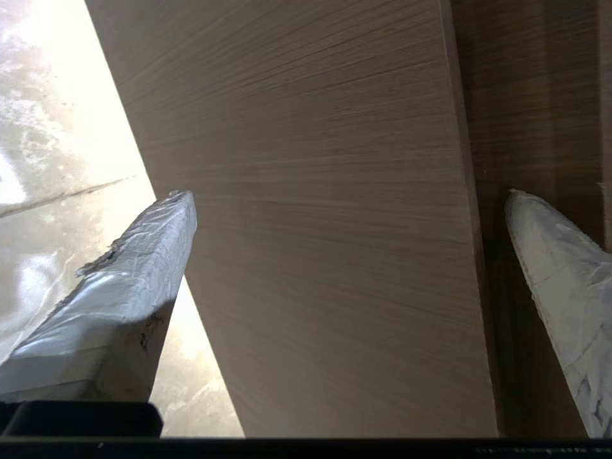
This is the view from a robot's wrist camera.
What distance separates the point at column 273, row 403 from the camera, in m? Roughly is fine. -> 0.27 m
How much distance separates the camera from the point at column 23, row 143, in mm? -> 441 mm
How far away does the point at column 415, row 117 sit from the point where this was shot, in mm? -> 111 mm
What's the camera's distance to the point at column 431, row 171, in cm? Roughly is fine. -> 11 cm
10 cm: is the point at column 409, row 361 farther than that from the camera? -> yes
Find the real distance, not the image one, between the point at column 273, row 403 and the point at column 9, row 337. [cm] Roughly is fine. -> 34 cm
